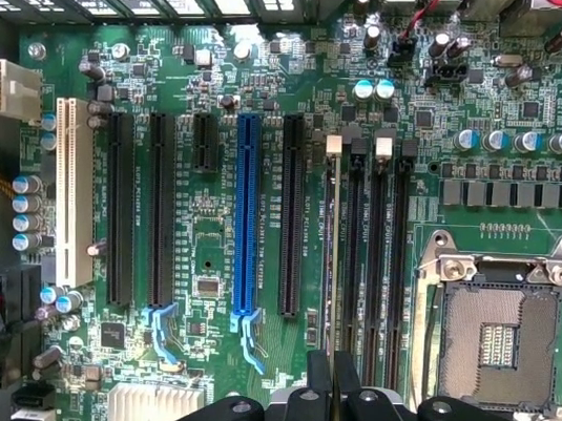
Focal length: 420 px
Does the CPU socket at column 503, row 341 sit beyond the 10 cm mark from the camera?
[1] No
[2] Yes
2
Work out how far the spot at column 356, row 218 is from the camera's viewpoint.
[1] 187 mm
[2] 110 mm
1
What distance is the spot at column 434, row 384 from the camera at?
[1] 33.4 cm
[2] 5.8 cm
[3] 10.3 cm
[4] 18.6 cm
4
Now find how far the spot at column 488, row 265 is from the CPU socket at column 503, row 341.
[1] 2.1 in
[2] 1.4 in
2
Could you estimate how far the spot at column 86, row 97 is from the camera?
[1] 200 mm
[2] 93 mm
1
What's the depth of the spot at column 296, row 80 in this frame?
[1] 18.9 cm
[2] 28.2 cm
1
